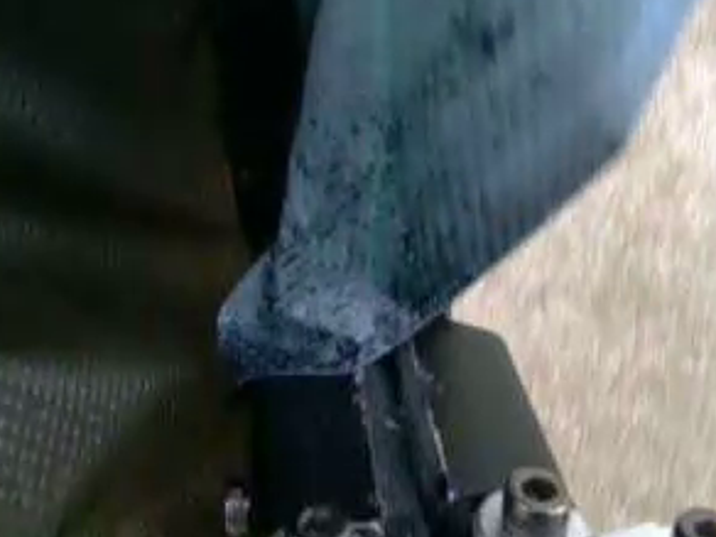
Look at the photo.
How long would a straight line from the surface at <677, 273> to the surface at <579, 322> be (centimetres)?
about 6.3 centimetres

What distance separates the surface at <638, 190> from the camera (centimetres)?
about 45.8 centimetres

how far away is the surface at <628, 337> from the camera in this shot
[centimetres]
about 41.6 centimetres

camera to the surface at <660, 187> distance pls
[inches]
about 18.2 inches

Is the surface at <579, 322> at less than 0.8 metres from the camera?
yes

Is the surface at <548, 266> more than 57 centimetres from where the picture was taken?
no

